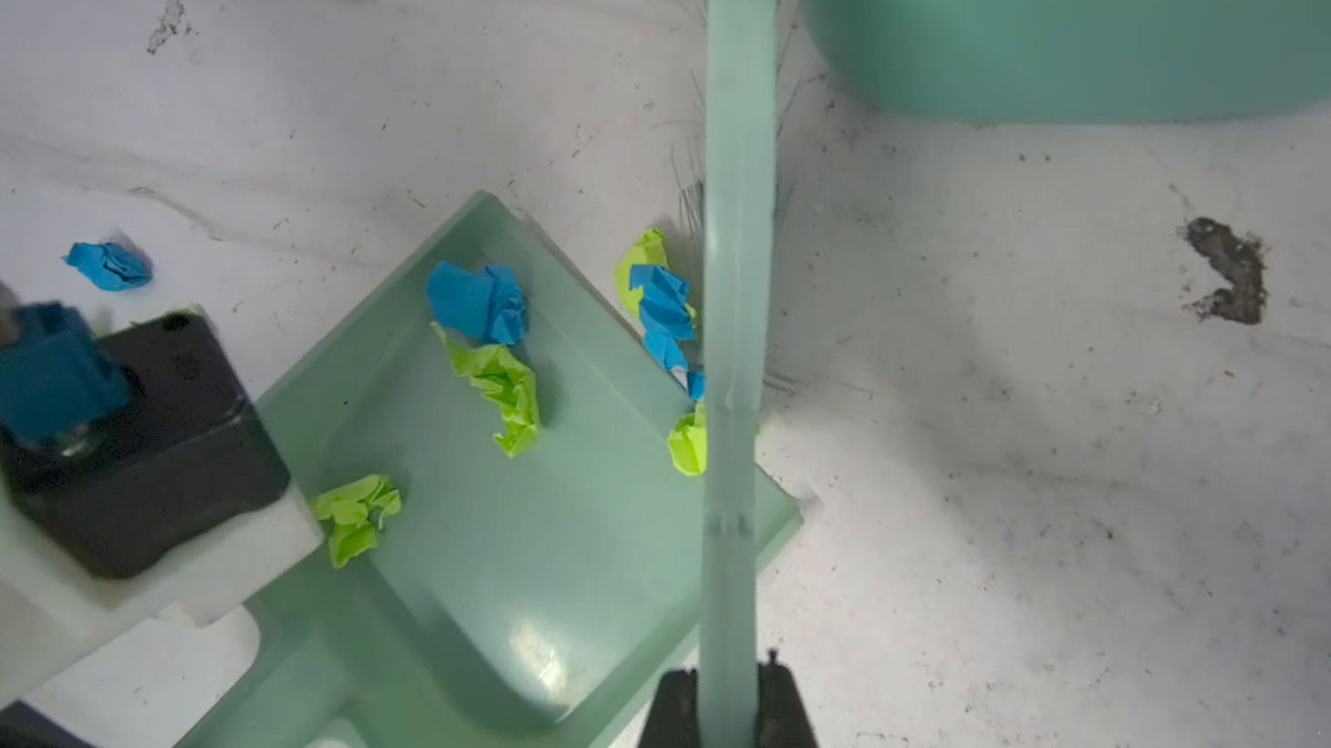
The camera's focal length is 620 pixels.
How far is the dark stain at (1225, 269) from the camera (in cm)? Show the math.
Real span ≈ 2.7 cm
Endpoints: (1221, 223), (1230, 320)
Apparent span = √((1230 − 1221)² + (320 − 223)²) = 97 px
Distance from the camera = focal length × real span ÷ apparent span = 620 × 2.7 ÷ 97 = 17.3 cm
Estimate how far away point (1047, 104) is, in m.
0.17
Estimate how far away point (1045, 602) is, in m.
0.18
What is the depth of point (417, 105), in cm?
22.9
